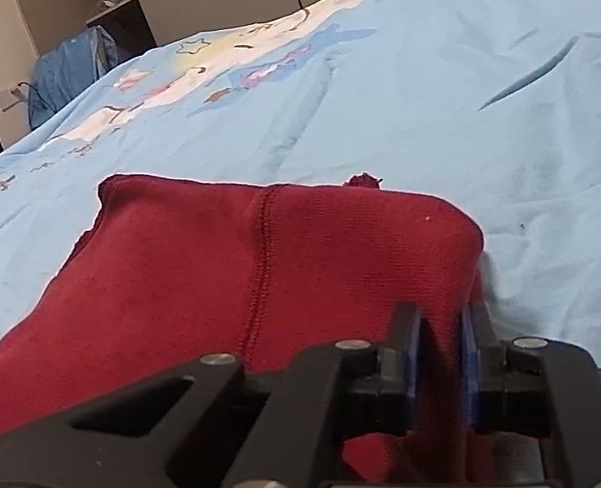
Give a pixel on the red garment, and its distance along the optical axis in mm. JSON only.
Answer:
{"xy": [268, 258], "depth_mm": 188}

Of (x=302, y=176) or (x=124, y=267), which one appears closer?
(x=124, y=267)

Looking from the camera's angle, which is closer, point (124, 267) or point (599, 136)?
point (124, 267)

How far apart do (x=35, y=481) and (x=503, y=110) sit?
33.7 centimetres

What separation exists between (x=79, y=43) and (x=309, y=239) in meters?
2.990

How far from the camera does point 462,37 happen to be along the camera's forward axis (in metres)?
0.509

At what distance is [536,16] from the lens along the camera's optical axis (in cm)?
46.2

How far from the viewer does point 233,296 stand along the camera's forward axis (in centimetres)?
18.6

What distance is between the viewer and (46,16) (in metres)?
2.998

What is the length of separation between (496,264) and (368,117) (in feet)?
0.793

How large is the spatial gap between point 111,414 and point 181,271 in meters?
0.119

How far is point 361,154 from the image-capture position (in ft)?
1.274

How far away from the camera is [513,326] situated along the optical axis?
0.192 meters

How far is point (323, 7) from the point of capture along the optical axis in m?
1.388

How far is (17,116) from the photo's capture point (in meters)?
2.786

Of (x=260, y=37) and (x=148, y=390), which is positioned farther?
(x=260, y=37)

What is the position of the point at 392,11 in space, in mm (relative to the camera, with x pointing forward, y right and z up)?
(825, 123, 329)

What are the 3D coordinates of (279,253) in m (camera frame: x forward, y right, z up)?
(0.187, -0.006, -0.003)
